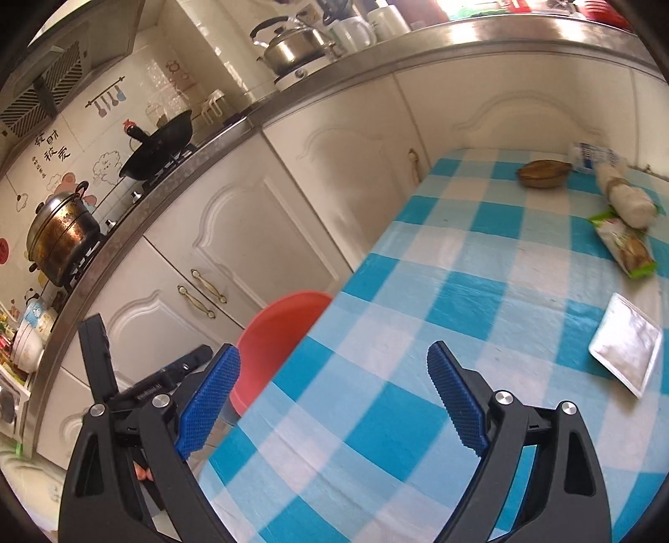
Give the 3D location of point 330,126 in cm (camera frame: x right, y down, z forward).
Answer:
(-1.2, -31.9, 48.1)

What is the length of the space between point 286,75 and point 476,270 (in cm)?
77.1

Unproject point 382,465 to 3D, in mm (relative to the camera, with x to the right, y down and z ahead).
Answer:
(30, 123, 133)

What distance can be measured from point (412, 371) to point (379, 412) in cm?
3.8

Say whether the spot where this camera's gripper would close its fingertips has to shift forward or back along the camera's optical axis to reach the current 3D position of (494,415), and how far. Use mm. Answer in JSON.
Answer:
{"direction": "back", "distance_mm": 68}

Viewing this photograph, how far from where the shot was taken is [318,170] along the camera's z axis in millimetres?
624

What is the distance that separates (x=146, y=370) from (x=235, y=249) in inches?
15.81

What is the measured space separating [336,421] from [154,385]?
156mm

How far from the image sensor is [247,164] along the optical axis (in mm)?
606

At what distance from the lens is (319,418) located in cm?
17.8

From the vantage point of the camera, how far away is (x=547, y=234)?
0.606ft

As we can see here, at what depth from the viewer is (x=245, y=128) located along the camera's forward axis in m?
0.554

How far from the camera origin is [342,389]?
0.188m

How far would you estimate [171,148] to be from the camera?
58.8 centimetres

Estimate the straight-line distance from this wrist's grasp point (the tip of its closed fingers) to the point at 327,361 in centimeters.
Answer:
9.1

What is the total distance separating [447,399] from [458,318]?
11.1 cm

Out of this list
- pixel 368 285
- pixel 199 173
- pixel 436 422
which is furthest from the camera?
pixel 199 173

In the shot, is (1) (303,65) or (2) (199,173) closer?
(2) (199,173)

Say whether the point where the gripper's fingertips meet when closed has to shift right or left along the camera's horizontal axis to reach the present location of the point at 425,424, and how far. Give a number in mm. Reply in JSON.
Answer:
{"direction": "right", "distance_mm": 57}

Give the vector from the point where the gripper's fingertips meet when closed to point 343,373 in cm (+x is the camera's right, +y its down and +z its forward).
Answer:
(0.5, 4.1, 6.8)

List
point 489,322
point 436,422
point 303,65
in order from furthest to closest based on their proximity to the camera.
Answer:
1. point 303,65
2. point 489,322
3. point 436,422

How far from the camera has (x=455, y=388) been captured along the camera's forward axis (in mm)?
81

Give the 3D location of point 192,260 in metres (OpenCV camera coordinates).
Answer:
(-0.348, -0.040, 0.552)

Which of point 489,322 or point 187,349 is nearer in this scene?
point 489,322

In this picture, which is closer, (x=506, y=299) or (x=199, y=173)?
(x=506, y=299)

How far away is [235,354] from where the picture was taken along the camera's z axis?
10.4cm

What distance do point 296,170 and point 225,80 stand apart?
1.906 ft
